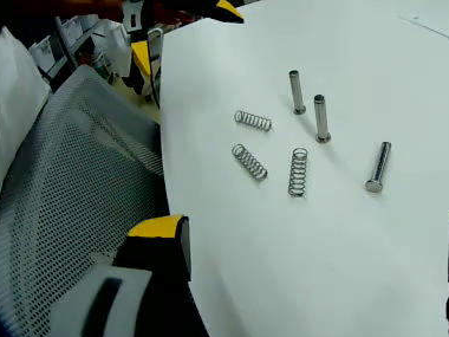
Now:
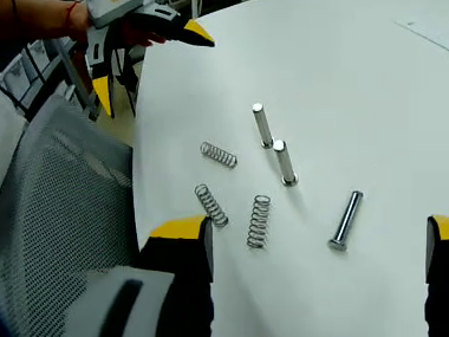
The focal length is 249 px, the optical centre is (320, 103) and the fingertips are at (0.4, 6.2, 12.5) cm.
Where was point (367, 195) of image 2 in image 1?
[394, 146]
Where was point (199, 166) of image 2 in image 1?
[233, 131]
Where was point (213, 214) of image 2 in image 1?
[252, 170]
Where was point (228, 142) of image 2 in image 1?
[261, 110]
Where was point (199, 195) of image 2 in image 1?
[236, 155]
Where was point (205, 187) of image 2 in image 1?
[241, 147]
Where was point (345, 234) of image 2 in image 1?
[380, 175]
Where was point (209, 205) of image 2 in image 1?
[248, 162]
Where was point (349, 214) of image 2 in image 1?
[381, 160]
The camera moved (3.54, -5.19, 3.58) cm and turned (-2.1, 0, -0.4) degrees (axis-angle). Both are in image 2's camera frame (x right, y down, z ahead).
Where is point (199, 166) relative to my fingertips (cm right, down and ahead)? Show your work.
In image 1: (233, 131)
Lens distortion: too large to triangulate
Depth by eye ≈ 27.2 cm
Right of the camera ≈ -14.8 cm
Down from the camera ≈ 7.6 cm
From the fingertips = (right, down, depth) - fingertips = (-14.8, 7.6, 27.2) - (0.4, 6.2, 12.5) = (-15.2, 1.4, 14.7) cm
Is that point where the fingertips would close? no
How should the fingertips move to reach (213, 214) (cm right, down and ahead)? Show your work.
In image 1: (252, 170)
Lens distortion: too large to triangulate
Depth by eye ≈ 21.6 cm
Right of the camera ≈ -10.8 cm
Down from the camera ≈ 11.1 cm
From the fingertips = (right, down, depth) - fingertips = (-10.8, 11.1, 21.6) - (0.4, 6.2, 12.5) = (-11.2, 4.9, 9.1) cm
Is that point where the fingertips would close? no
